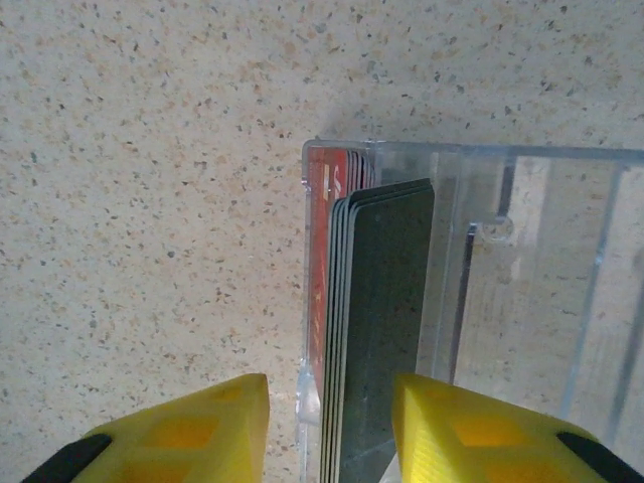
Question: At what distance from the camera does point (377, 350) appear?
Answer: 10.3 cm

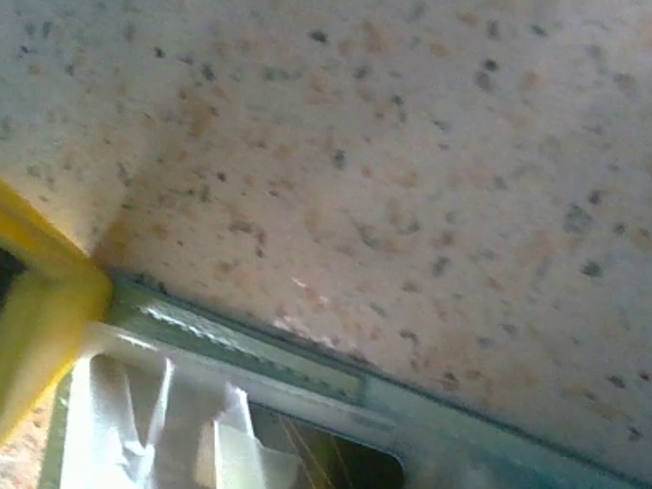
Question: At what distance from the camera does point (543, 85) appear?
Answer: 7.8 cm

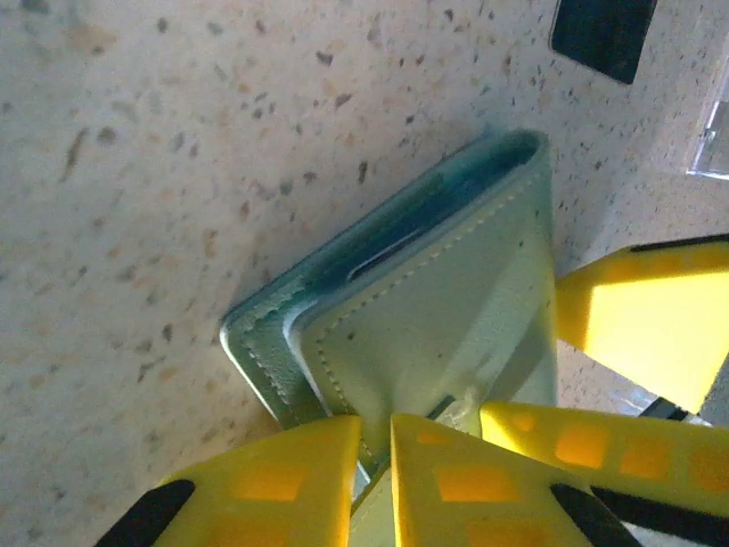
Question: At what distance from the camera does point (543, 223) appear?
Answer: 10.5 cm

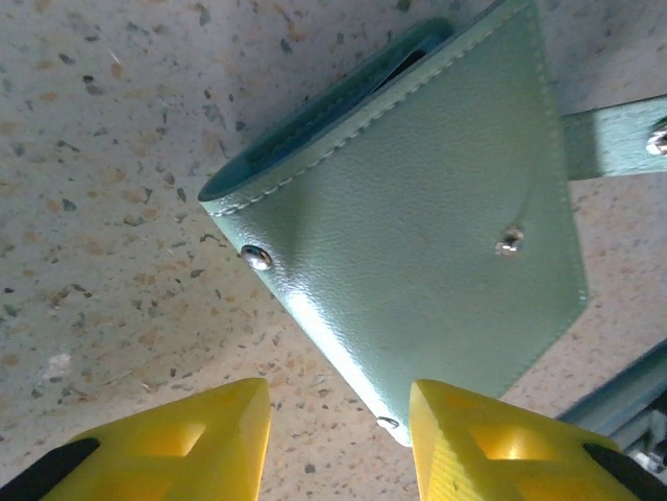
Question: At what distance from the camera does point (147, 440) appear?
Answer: 6.7 cm

